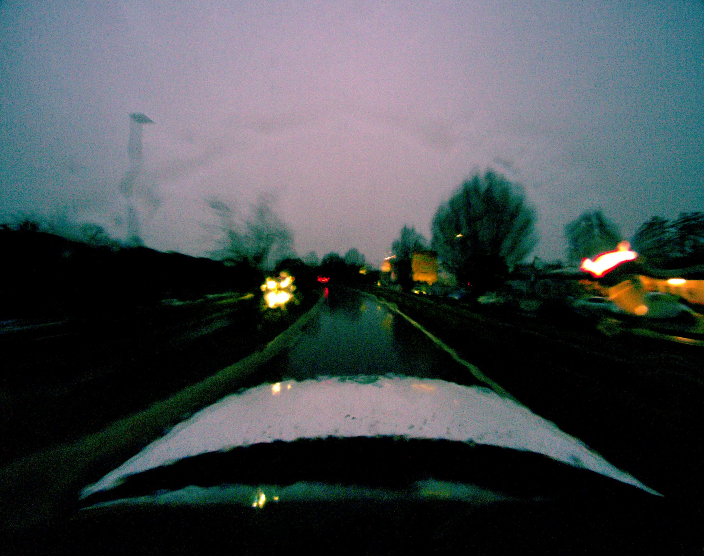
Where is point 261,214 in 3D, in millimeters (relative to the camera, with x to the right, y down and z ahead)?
(-2609, -1671, 7201)

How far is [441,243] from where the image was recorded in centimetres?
1319

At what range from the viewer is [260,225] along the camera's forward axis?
7.41m

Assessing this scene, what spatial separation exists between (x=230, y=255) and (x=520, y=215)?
43.9 feet

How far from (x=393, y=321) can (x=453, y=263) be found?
10.1 meters

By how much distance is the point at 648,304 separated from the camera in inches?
823

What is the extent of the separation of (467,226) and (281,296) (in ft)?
32.1

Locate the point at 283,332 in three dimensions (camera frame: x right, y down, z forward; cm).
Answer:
(-186, 142, 672)

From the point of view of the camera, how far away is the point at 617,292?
37.6m

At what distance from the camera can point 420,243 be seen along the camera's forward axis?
25.1 meters

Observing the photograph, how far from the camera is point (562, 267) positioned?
53834 mm

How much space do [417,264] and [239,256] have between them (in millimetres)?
10306

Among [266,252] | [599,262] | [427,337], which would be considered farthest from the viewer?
[599,262]

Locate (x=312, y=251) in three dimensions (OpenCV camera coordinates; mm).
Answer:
(-3972, -2192, 23334)

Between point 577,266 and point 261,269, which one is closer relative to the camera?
point 261,269

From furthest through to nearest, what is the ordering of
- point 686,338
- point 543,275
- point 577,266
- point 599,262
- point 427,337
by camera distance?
point 577,266, point 543,275, point 599,262, point 686,338, point 427,337

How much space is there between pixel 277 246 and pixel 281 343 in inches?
110

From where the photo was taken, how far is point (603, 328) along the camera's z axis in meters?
14.8

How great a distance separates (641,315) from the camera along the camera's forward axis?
21098mm

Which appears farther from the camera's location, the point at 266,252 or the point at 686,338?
the point at 686,338

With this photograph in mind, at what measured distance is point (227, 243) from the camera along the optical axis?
718 centimetres

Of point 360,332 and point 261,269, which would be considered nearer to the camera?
point 360,332

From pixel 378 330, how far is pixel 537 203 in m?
14.3
